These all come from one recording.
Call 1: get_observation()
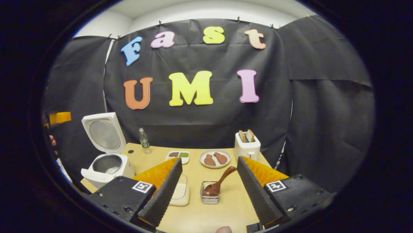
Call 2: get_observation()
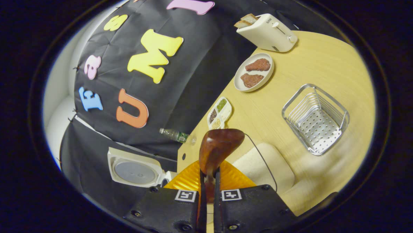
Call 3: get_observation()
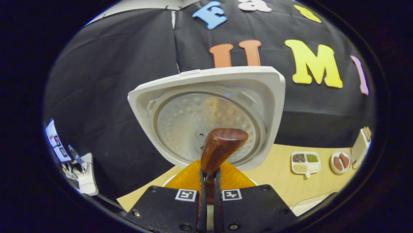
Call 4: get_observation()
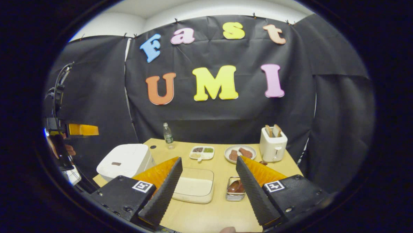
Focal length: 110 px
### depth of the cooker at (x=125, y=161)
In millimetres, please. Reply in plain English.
342 millimeters or so.

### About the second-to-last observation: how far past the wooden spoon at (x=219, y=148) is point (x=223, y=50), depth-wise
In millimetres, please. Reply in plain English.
Point (x=223, y=50) is 472 millimeters farther back.

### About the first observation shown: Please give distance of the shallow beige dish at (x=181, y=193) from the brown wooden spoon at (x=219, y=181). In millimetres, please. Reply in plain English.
roughly 187 millimeters

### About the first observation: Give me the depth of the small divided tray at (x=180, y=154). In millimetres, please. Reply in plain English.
721 millimeters or so.

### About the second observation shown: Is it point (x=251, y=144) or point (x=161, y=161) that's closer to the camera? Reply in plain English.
Point (x=251, y=144) is nearer.

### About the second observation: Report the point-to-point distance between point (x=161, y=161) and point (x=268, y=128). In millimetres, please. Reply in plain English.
979 millimeters

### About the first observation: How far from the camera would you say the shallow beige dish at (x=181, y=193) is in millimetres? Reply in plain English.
About 358 millimeters from the camera.

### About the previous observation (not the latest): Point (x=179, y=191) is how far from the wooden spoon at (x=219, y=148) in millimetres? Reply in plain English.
~49 millimeters

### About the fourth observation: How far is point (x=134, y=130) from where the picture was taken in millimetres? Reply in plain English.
The depth is 1042 millimeters.

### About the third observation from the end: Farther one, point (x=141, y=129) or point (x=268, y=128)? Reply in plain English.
It would be point (x=141, y=129).

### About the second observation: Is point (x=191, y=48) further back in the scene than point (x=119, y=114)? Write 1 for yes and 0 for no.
0

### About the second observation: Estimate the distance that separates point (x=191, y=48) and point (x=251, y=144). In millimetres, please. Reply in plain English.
622 millimeters

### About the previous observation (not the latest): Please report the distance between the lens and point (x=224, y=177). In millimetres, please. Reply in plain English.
Its depth is about 91 millimeters.

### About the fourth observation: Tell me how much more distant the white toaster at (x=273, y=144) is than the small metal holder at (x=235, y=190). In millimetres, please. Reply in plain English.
175 millimeters more distance.

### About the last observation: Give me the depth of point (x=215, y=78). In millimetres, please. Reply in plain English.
That's 847 millimeters.

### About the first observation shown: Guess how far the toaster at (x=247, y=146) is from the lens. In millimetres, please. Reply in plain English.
Around 532 millimeters.

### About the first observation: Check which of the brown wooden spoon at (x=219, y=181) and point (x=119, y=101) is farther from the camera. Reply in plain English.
I think point (x=119, y=101).

